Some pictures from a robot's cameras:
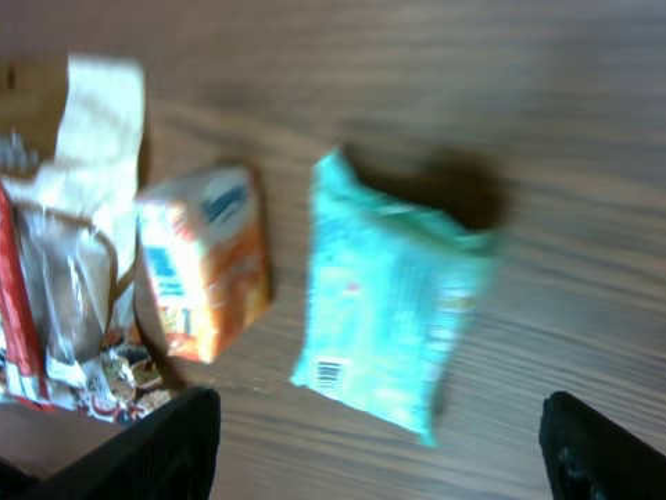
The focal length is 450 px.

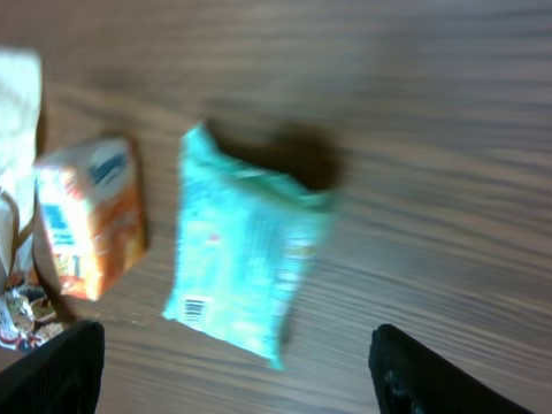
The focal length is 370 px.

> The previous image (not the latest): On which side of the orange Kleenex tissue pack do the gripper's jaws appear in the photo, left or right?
right
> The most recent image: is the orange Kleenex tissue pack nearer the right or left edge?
left
